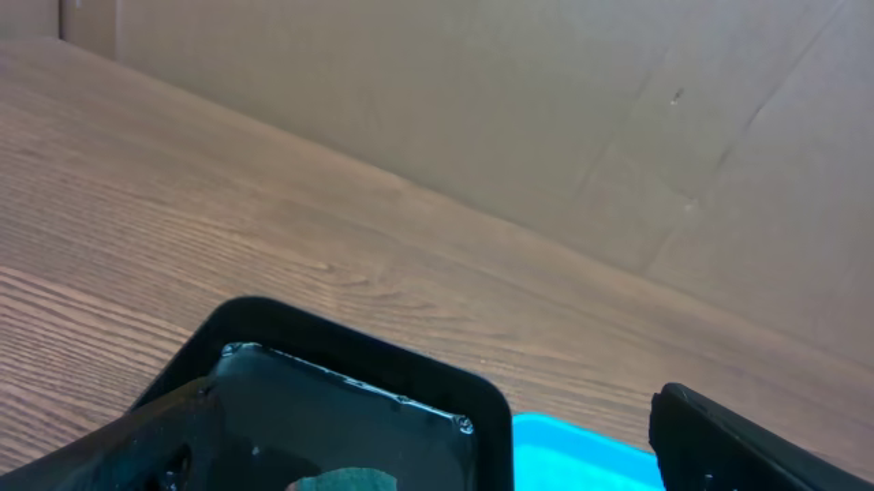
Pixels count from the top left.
To bring the jaws onto the light blue plate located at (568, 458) vertically in the wrist view, the gripper should travel 7.9 in down.
To grasp the light blue plate, the jaws have to slide right.
Measured along the approach axis, the fingertips are short of the light blue plate by 5.7 in.
